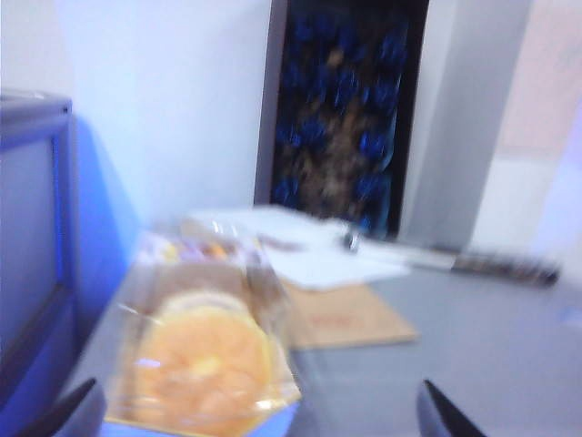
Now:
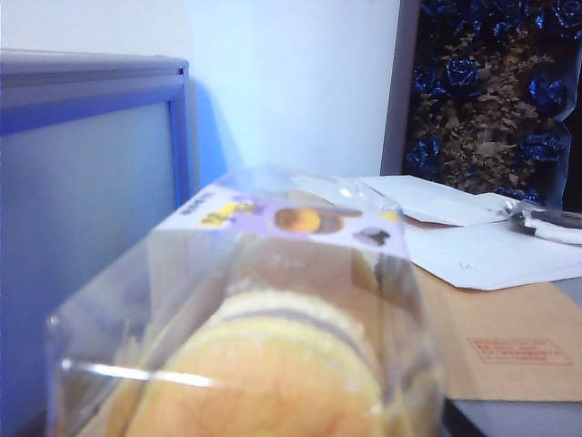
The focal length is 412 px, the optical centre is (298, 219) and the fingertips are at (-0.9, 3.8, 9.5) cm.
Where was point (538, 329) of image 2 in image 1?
[349, 309]
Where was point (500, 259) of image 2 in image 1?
[333, 270]
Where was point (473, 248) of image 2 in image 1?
[316, 262]
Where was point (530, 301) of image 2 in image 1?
[348, 294]
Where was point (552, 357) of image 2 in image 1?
[354, 323]
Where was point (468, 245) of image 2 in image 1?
[313, 260]
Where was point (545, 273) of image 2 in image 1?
[359, 278]
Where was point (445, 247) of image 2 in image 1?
[298, 262]
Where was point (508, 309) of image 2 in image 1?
[334, 299]
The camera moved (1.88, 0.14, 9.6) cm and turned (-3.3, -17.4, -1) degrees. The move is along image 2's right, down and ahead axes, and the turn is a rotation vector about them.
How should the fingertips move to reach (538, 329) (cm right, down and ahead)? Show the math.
In image 1: (349, 309)
Lens distortion: small
Without the rotation = (349, 309) rotated by (3.3, 17.4, 1) degrees = (482, 293)
Disparity in x = 482 - 538 = -56 px
Pixels from centre = 482 - 298 = 184 px
Depth = (focal length * move right - pixels from centre * move ahead) / disparity = (412 * 1.88 - 184 * 9.6) / (-56) = (774.56 - 1766.4) / (-56) = -991.84 / (-56) = 17.7 cm
Right of the camera = (x - centre x) * depth / focal length = (538 - 298) * 17.7 / 412 = 10.3 cm
Down from the camera = (y - centre y) * depth / focal length = (329 - 219) * 17.7 / 412 = 4.7 cm
From the fingertips = (right, down, depth) - fingertips = (10.3, 4.7, 17.7) - (-0.9, 3.8, 9.5) = (11.2, 0.9, 8.2) cm
Would the fingertips close on that exact spot? no
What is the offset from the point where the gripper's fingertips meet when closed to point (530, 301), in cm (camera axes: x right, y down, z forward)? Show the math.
In image 1: (348, 294)
Lens distortion: small
Without the rotation = (348, 294) rotated by (3.3, 17.4, 1) degrees = (482, 277)
Disparity in x = 482 - 530 = -48 px
Pixels from centre = 482 - 298 = 184 px
Depth = (focal length * move right - pixels from centre * move ahead) / disparity = (412 * 1.88 - 184 * 9.6) / (-48) = (774.56 - 1766.4) / (-48) = -991.84 / (-48) = 20.7 cm
Right of the camera = (x - centre x) * depth / focal length = (530 - 298) * 20.7 / 412 = 11.7 cm
Down from the camera = (y - centre y) * depth / focal length = (301 - 219) * 20.7 / 412 = 4.1 cm
From the fingertips = (right, down, depth) - fingertips = (11.7, 4.1, 20.7) - (-0.9, 3.8, 9.5) = (12.6, 0.3, 11.2) cm
Would the fingertips close on that exact spot? no
